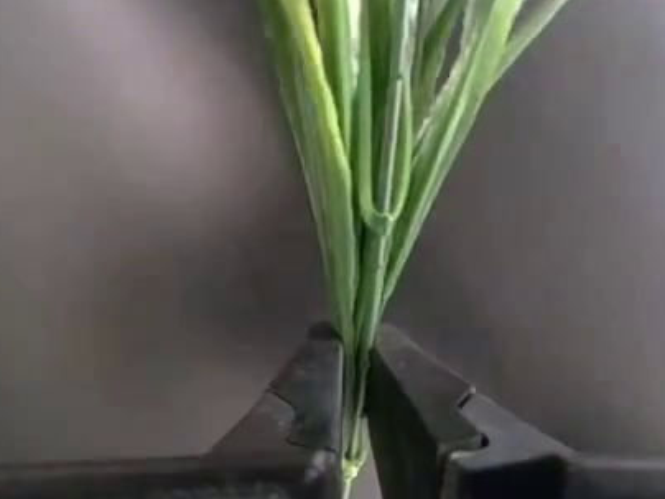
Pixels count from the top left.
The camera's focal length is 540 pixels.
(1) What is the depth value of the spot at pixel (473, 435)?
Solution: approximately 6.4 cm
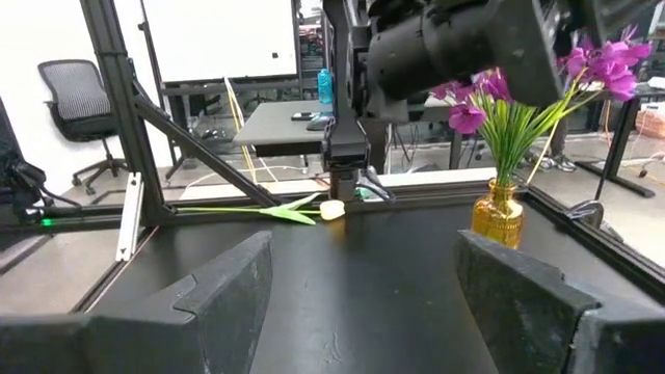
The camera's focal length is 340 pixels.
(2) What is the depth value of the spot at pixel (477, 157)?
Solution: approximately 341.5 cm
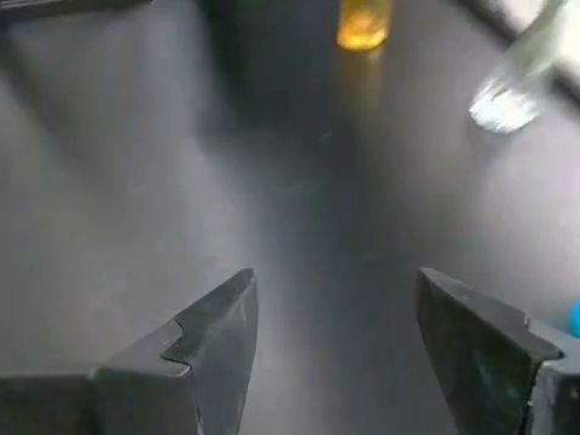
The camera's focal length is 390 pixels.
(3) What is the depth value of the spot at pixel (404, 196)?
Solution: approximately 41.4 cm
